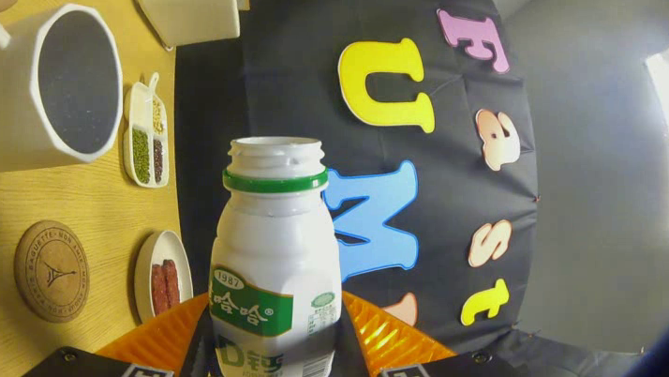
Input: At what distance from the camera does the white cup appear? Answer in centimetres.
Output: It's about 5 centimetres away.
Input: Could you figure out which of the spot at (498, 238) and the spot at (40, 188) is farther away?
Output: That's the spot at (498, 238).
Input: For the round cork coaster and the spot at (142, 372), which is farther from the camera?
Output: The round cork coaster, I'd say.
Input: Which one is deeper in the image, the spot at (305, 339) or the divided tray?
Output: That would be the divided tray.
